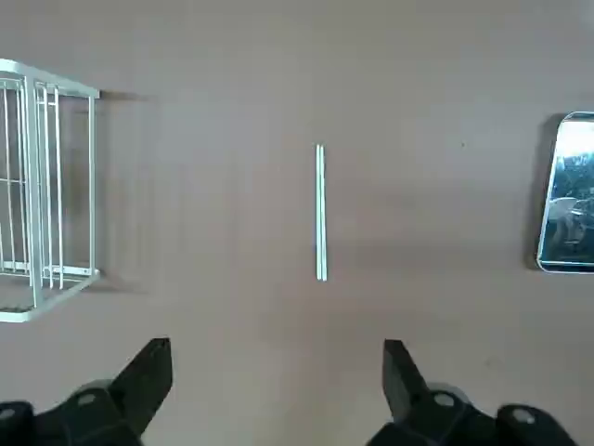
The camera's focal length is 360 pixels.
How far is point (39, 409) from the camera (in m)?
0.669
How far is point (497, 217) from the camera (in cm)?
60.9
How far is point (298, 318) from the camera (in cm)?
63.8
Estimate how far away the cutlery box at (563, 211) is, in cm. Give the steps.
Real size ≈ 25.9 cm
Opposite edges: (563, 117), (563, 272)
Size in pixels = 272 - 117 = 155 px
Depth = focal length × real size / size in pixels = 360 × 25.9 / 155 = 60.2 cm
